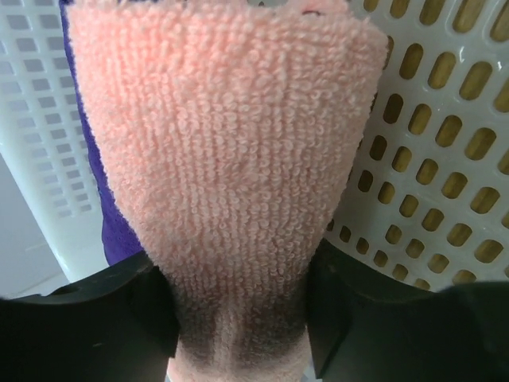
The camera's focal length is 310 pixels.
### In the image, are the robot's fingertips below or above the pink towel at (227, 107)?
Below

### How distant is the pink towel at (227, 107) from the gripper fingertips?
About 9.5 cm

